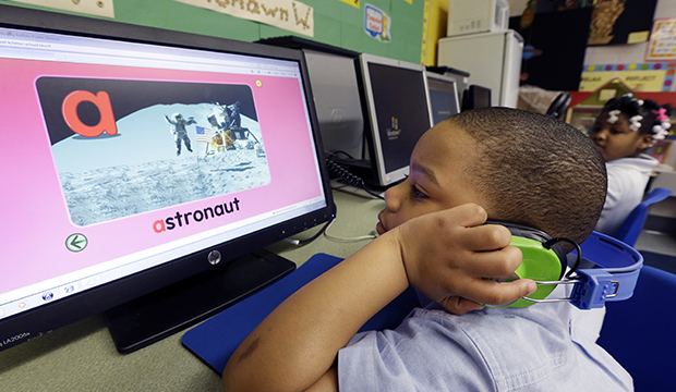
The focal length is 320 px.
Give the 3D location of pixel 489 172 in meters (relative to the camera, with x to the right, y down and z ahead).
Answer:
(0.19, -0.03, 0.40)

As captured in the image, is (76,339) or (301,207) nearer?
(76,339)

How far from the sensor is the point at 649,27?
2.83m

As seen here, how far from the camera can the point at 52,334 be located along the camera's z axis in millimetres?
415

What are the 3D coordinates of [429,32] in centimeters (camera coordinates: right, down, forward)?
(73, -132, 259)

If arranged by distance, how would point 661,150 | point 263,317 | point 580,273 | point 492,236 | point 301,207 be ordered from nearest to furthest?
1. point 492,236
2. point 580,273
3. point 263,317
4. point 301,207
5. point 661,150

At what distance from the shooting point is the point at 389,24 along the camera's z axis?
6.65 ft

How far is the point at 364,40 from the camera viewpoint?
181 centimetres

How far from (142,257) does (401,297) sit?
36cm

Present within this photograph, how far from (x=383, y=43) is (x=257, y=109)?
1.71 meters

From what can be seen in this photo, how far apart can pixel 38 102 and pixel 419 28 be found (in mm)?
2538

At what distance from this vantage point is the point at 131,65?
403mm

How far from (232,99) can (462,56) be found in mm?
2652

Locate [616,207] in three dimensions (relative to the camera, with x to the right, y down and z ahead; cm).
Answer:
(118, 5, 137)

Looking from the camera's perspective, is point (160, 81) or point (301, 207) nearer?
point (160, 81)

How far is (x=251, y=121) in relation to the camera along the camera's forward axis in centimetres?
53

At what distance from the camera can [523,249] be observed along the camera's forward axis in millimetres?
332

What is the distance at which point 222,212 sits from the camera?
1.57ft

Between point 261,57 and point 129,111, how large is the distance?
0.23 m

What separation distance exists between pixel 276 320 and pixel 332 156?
2.82 ft

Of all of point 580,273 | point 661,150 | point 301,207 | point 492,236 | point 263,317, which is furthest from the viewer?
point 661,150

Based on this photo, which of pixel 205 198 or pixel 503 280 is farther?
pixel 205 198

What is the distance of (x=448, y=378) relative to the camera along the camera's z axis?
1.02 ft
